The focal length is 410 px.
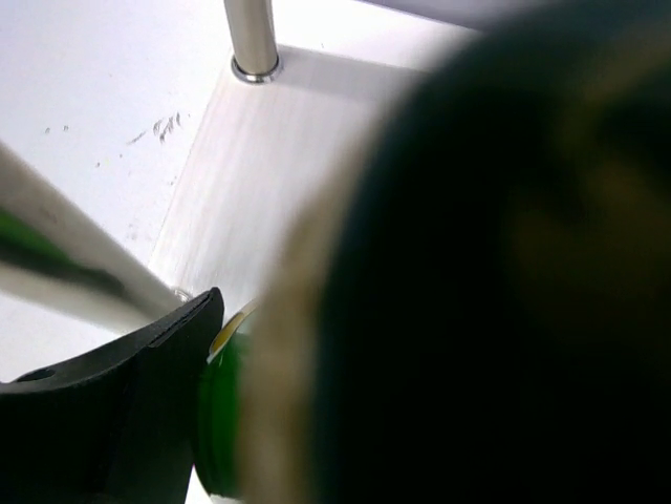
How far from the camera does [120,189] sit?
0.289 m

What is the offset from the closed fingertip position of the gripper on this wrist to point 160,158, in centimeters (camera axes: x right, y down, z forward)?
(-12.1, -8.8, 15.0)

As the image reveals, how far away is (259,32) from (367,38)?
12.8 centimetres

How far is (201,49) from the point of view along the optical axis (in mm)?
336

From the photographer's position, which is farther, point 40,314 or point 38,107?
point 38,107

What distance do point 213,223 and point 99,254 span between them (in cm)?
17.1

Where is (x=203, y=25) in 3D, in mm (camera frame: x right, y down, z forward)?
(-110, -194, 345)

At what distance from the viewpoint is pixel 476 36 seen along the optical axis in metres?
0.345

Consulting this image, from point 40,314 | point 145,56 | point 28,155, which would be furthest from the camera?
point 145,56

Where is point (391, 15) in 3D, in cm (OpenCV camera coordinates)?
(4.8, -20.0, 34.1)

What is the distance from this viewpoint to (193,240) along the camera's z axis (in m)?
0.278

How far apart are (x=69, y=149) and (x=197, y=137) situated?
0.093 m

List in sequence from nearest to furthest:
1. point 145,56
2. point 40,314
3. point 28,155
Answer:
point 40,314 → point 28,155 → point 145,56

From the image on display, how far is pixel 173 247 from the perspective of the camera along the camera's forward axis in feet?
0.907

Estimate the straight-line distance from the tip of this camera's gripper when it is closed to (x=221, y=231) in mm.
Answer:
153

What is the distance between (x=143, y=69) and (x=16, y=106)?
3.83 inches

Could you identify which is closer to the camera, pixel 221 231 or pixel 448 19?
pixel 221 231

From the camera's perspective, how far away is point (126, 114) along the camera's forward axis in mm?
311

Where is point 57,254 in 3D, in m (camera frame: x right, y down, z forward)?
(-0.068, 0.000, 0.100)

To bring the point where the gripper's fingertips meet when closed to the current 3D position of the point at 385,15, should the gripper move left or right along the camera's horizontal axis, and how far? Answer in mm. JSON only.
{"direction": "right", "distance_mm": 49}

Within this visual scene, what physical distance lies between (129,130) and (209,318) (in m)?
0.240

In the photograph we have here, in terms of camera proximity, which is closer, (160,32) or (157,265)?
(157,265)

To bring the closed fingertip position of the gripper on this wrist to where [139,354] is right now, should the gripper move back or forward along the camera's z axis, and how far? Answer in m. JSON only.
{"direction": "back", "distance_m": 0.062}

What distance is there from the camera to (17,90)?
31.4 cm

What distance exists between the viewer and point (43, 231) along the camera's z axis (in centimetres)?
9.3

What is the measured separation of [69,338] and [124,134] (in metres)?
0.151

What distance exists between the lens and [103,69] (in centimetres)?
32.5
